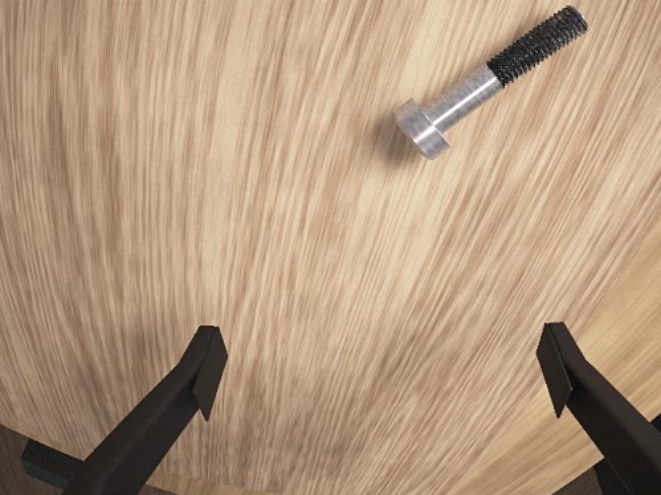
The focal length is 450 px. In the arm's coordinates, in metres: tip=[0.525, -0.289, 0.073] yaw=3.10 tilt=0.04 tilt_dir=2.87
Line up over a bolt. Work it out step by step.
Bolt: pixel (485, 82)
Where the gripper would land: (376, 261)
Error right in the image ≈ 0.030 m
Error up in the image ≈ 0.070 m
Image right, in the arm's axes = (cos(yaw), sin(yaw)) = (cos(3.10), sin(3.10)) = (-0.999, 0.042)
Image up, in the arm's axes = (-sin(yaw), cos(yaw)) = (-0.042, -0.999)
Move = error right × image right + error up × image up = 0.030 × (-0.999, 0.042) + 0.070 × (-0.042, -0.999) = (-0.033, -0.069) m
Target = tip + move = (0.525, -0.289) + (-0.033, -0.069) = (0.492, -0.358) m
Length of the move = √((-0.033)² + (-0.069)²) = 0.076 m
Lined up before the move (within 0.02 m)? 0.076 ≥ 0.02, so no
